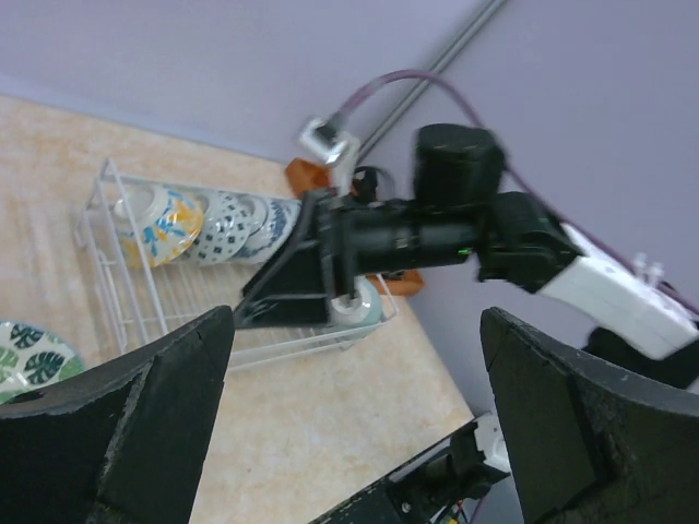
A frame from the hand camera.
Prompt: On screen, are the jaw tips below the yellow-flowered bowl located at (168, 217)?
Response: yes

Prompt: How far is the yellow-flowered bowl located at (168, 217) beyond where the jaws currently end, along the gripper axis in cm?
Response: 28.4 centimeters

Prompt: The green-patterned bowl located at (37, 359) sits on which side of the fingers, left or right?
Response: left

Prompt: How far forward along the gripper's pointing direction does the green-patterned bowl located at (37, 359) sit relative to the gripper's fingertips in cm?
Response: 10.0 centimeters

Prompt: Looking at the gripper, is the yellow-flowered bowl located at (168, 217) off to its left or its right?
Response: left

